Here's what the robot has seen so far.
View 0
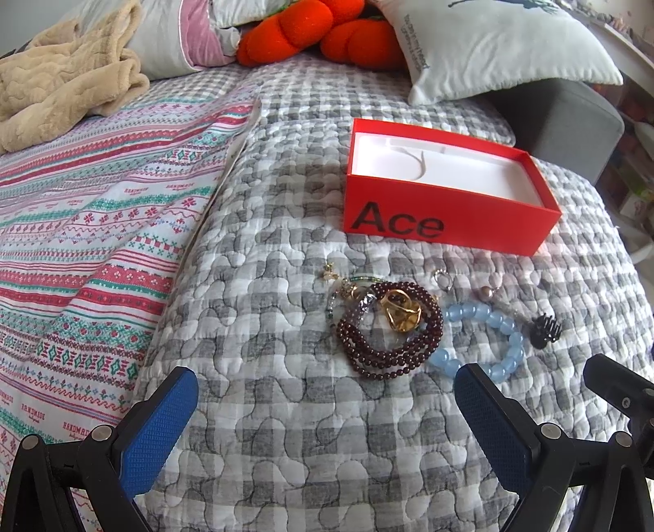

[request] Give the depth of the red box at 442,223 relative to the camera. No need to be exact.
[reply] Roughly 9 inches
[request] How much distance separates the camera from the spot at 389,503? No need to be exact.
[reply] Roughly 5 inches
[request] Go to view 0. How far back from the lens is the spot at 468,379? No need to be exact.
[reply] Roughly 4 inches
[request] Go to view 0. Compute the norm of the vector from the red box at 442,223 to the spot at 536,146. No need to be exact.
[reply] Roughly 13 inches
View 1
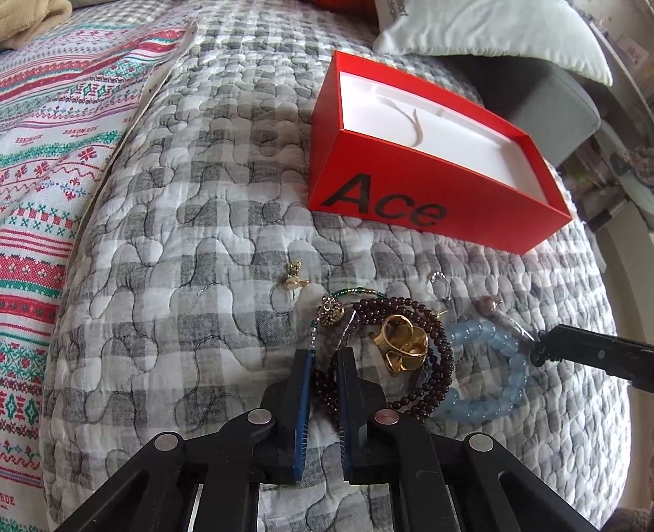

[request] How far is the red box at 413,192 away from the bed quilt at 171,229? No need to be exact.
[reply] Roughly 5 inches
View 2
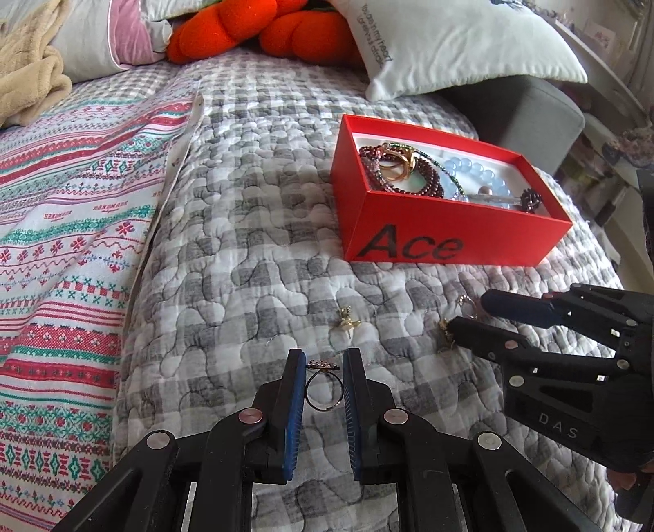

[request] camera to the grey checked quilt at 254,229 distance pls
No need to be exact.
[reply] Roughly 8 inches
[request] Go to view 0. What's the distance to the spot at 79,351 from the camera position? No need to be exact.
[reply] Roughly 9 inches
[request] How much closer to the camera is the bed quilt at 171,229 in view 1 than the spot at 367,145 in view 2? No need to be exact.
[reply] 3 inches
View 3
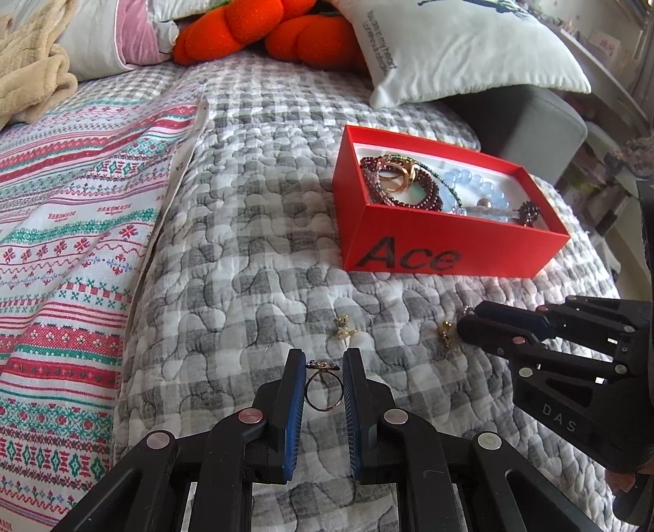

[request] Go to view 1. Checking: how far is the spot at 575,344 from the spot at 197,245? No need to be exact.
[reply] Roughly 9 inches
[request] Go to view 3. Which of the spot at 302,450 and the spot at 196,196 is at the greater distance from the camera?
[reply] The spot at 196,196
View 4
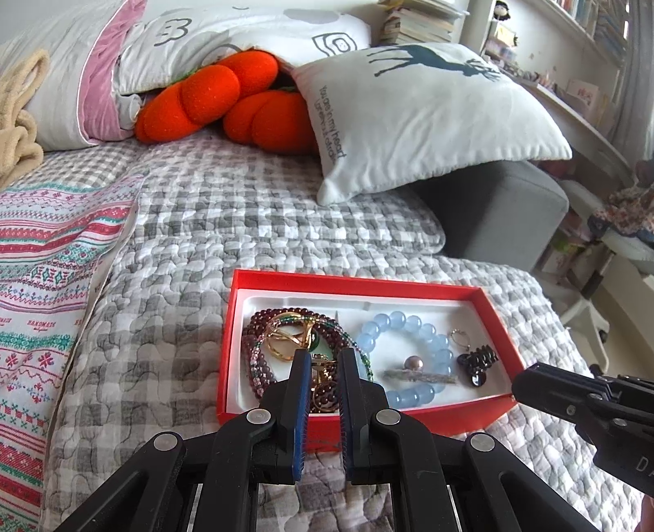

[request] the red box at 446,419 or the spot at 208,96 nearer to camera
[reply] The red box at 446,419
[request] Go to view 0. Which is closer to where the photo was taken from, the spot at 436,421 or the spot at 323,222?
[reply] The spot at 436,421
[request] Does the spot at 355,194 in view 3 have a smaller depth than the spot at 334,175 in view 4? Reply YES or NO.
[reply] YES
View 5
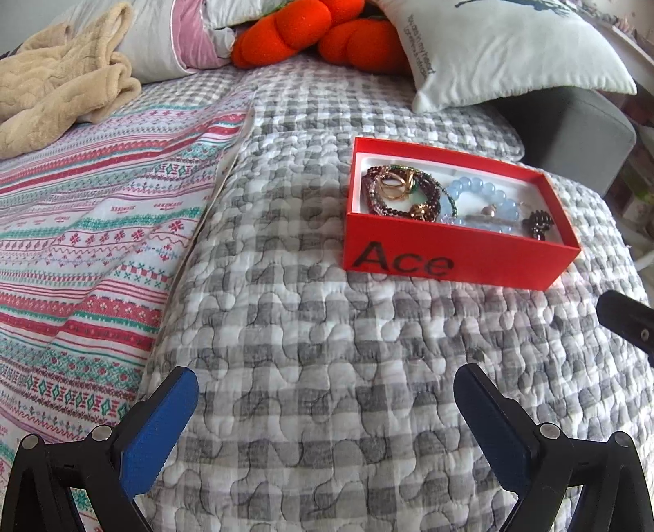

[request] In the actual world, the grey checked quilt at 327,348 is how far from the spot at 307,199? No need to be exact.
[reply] Roughly 5 inches
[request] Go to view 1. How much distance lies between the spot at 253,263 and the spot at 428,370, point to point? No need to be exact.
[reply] Roughly 4 inches
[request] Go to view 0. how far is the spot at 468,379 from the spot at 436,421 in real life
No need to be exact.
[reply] Roughly 3 inches
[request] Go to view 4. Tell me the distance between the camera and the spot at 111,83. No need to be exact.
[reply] Roughly 18 inches
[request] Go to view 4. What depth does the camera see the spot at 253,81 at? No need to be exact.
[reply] Roughly 20 inches
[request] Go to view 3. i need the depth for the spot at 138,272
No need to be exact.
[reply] Roughly 8 inches
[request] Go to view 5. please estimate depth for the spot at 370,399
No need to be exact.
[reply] Roughly 7 inches
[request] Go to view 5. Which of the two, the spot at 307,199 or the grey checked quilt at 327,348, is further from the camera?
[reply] The spot at 307,199
